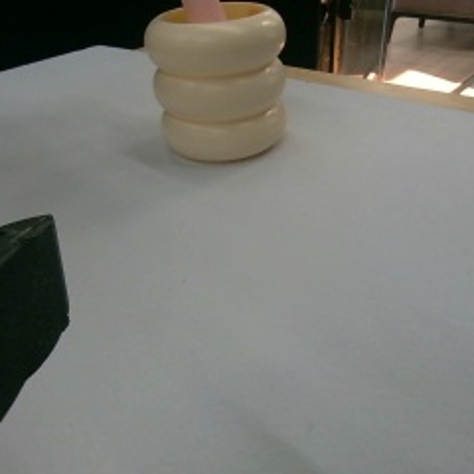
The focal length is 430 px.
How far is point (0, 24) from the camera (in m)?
0.782
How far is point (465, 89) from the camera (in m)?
2.410
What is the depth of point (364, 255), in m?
0.237
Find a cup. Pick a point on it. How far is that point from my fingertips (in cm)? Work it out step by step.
Where the fingertips would meet: at (280, 261), depth ≈ 11.2 cm
Cup: at (220, 83), depth ≈ 29.7 cm
Ahead = object depth - fingertip depth = 29.7 - 11.2 = 18.5 cm
Right of the fingertips ≈ -2.7 cm
Down from the fingertips ≈ -11.2 cm
Straight-line distance = √(ahead² + right² + down²) = √(18.5² + (-2.7)² + (-11.2)²) = 21.8 cm
